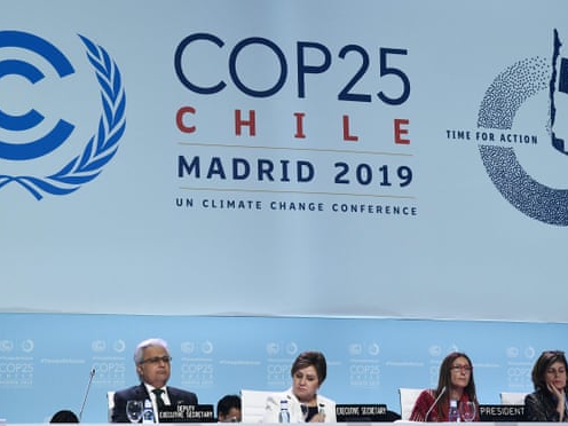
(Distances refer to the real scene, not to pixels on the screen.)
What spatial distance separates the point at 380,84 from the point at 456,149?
2.09 feet

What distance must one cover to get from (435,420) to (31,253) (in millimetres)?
2484

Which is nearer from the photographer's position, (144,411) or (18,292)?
(144,411)

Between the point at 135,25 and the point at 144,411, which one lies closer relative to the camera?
the point at 144,411

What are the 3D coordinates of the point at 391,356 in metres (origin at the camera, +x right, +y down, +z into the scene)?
(0.66, 0.89, 7.20)

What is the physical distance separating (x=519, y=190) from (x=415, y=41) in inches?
46.0

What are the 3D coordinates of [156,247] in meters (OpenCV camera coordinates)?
(-0.75, 0.21, 6.88)

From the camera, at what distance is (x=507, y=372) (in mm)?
7375

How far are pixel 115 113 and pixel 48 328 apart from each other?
1317 millimetres

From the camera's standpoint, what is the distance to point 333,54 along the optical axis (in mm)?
7313

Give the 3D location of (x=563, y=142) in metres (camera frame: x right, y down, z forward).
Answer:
(1.83, -0.46, 7.63)

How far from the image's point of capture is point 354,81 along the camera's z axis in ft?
24.0

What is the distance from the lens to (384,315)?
23.4 ft

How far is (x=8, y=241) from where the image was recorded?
6671 millimetres

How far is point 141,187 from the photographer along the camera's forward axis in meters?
6.92

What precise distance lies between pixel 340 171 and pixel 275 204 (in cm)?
46

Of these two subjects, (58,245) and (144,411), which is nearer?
(144,411)

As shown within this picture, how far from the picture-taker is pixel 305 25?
7.32 meters

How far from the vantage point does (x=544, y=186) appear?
7.56 m

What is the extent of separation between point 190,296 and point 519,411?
2066 mm

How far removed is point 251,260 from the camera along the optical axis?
7018 millimetres
